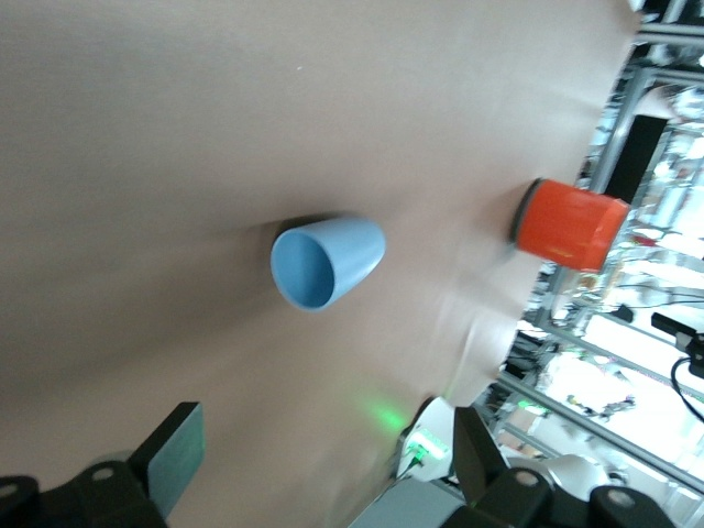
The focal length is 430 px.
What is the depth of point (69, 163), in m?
0.248
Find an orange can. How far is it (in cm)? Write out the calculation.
Location: (565, 224)
Edges: (520, 206), (613, 241)
Size in the image = √((613 − 520)² + (241 − 206)²) = 99 px
Real size ≈ 19.9 cm
Distance = focal length × real size / size in the image = 430 × 19.9 / 99 = 86.4 cm
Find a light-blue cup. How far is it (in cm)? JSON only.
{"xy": [345, 255], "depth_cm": 38.6}
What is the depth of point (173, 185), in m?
0.303
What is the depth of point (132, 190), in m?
0.282
